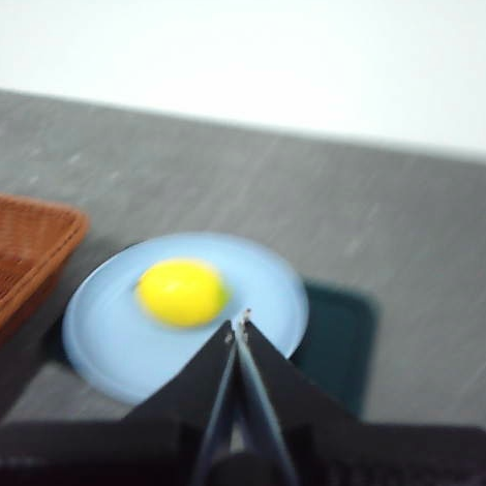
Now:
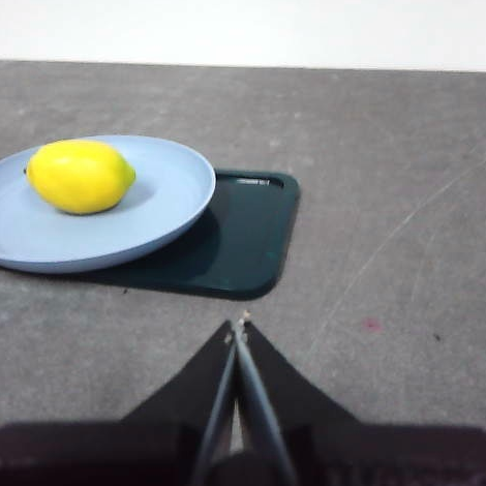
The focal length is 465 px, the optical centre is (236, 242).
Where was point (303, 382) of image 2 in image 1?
on the gripper
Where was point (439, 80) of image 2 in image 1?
out of view
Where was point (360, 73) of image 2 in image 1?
[439, 156]
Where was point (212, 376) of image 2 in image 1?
on the gripper
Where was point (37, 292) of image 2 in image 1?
hidden
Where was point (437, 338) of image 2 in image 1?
out of view
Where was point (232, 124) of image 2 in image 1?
[311, 214]
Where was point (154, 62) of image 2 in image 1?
[234, 121]
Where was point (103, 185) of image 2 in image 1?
[203, 309]
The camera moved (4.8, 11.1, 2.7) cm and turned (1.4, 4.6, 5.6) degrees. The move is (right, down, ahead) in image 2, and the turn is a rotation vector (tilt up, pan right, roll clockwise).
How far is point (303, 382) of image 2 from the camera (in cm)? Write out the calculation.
Same point in image 1: it moves with the camera, so can't triangulate
Estimated depth: about 9.4 cm
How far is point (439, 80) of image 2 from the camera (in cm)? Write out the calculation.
Same point in image 1: out of view, so can't triangulate
Estimated depth: about 64.2 cm
